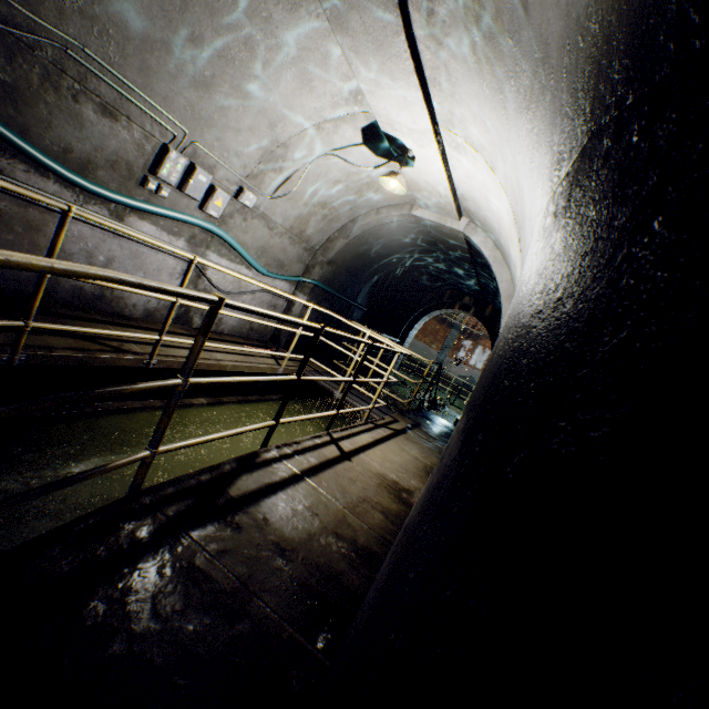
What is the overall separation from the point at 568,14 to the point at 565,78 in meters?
0.20

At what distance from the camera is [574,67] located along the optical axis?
1.27m

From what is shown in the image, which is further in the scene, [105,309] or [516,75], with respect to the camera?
[105,309]

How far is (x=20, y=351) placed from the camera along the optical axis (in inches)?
111

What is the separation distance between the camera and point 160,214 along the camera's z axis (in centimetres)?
454

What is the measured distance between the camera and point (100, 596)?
4.77ft

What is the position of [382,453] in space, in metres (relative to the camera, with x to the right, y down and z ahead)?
(0.37, 1.28, 4.59)

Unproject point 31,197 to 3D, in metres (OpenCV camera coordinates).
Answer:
(-2.18, -1.06, 2.40)

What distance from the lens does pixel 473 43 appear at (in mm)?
2584

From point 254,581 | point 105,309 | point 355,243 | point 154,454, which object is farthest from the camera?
point 355,243

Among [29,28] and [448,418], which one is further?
[448,418]

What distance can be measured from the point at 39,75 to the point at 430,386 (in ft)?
26.7

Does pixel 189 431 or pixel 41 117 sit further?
pixel 189 431

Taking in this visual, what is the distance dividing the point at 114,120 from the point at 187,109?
0.80 m

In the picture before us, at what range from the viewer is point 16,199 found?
3453 millimetres

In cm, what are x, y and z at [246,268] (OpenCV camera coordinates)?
(-194, -154, 637)

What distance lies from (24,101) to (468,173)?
15.5 ft

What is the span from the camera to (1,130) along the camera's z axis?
3.02m

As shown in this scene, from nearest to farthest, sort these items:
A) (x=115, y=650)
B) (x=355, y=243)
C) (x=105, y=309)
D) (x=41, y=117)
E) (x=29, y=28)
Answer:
1. (x=115, y=650)
2. (x=29, y=28)
3. (x=41, y=117)
4. (x=105, y=309)
5. (x=355, y=243)

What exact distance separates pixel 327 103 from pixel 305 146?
820 millimetres

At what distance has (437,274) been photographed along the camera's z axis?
11.9 m

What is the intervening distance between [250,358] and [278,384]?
3.77ft

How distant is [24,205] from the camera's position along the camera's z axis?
3.53 metres
